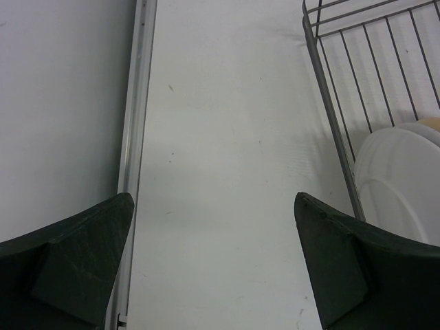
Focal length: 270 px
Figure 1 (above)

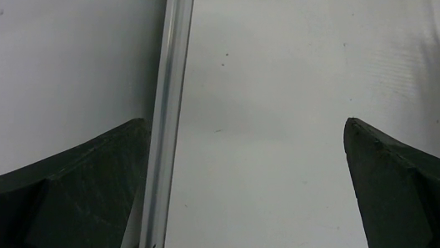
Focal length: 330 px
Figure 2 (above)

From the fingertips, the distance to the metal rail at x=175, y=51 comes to 28 centimeters.
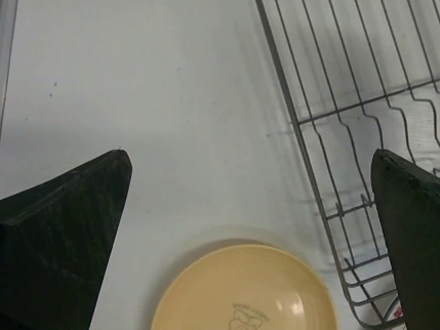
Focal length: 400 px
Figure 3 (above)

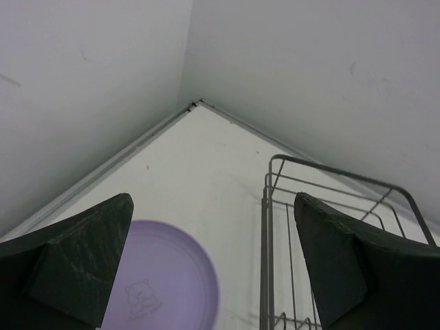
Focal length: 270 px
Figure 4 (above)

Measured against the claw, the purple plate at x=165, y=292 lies left.
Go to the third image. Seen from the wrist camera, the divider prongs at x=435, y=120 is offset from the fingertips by 21 centimeters right.
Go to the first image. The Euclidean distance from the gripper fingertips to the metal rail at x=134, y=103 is 34 centimeters.
